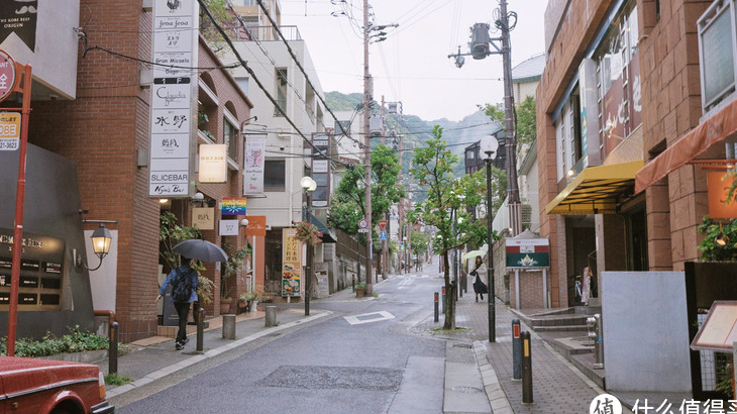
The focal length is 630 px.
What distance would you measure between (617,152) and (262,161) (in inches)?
553

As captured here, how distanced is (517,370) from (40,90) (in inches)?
445

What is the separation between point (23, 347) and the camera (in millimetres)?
10016

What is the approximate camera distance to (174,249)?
14.5 meters

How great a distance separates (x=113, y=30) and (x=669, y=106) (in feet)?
39.8

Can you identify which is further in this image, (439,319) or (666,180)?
(439,319)

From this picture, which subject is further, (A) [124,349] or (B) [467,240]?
(B) [467,240]

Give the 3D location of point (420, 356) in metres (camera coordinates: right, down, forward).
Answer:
(1.08, 3.11, 13.00)

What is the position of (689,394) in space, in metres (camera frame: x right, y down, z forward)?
(4.16, 2.43, 8.20)

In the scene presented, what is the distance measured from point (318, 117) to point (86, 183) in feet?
90.3

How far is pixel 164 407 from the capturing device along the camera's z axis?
8361mm

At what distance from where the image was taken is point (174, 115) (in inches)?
561

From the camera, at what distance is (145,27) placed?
1524cm

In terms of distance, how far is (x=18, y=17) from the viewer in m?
12.4

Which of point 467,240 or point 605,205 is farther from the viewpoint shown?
point 467,240

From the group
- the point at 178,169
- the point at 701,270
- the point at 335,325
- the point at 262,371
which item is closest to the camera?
the point at 701,270

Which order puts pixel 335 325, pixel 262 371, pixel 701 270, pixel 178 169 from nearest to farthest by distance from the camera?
pixel 701 270, pixel 262 371, pixel 178 169, pixel 335 325

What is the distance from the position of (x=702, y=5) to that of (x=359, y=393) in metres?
7.82

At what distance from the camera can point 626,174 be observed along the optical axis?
11621 mm

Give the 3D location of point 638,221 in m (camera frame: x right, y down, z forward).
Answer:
(6.44, 0.35, 15.08)

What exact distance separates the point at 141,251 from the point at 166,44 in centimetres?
489

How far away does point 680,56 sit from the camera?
32.4ft

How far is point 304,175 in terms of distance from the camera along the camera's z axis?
33921mm
